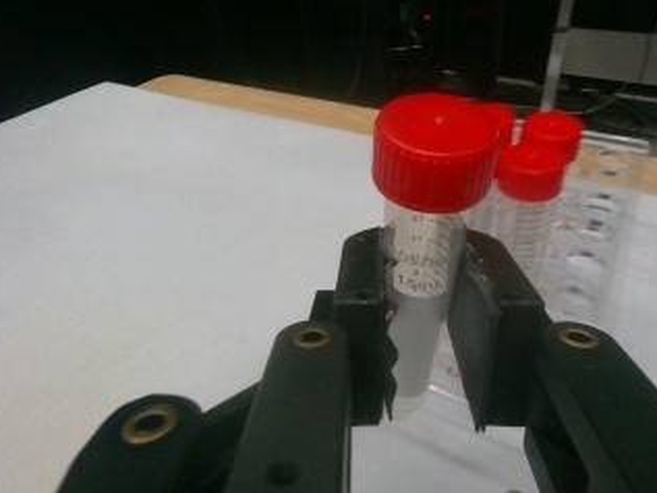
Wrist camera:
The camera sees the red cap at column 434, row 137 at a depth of 59 millimetres.
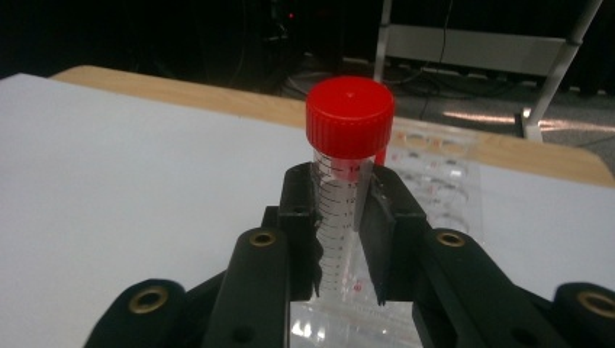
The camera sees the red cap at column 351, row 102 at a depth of 62 millimetres.
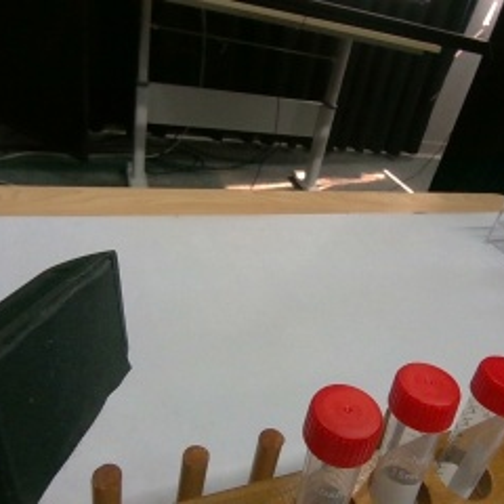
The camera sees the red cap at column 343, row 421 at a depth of 121 millimetres.
